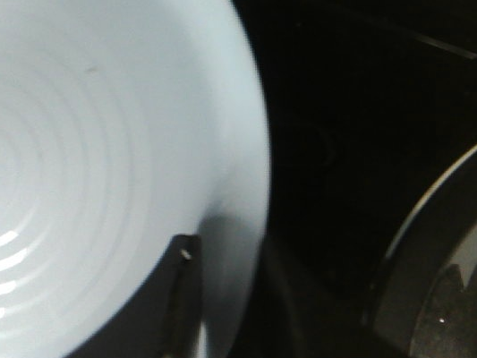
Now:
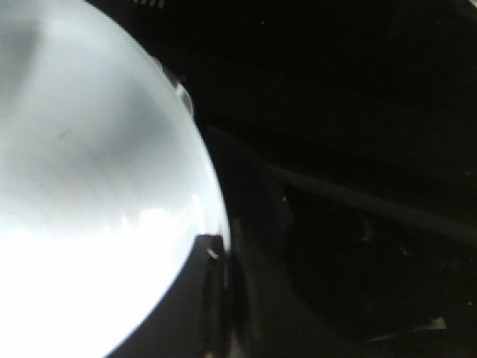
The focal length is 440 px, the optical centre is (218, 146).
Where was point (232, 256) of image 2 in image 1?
on the gripper
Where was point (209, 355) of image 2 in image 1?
on the gripper
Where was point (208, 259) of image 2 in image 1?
on the gripper
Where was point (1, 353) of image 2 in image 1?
out of view
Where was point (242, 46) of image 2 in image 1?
out of view
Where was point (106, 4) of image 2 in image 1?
out of view
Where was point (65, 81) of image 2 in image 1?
out of view
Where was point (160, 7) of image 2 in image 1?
out of view
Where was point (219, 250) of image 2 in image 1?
on the gripper
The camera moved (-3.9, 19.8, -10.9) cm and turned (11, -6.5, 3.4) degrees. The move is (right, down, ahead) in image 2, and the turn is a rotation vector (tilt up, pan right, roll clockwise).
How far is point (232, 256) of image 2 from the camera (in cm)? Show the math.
Same point in image 1: it moves with the camera, so can't triangulate
Estimated depth ≈ 10.1 cm
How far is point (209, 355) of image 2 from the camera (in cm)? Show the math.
Same point in image 1: it moves with the camera, so can't triangulate
Estimated depth ≈ 6.5 cm
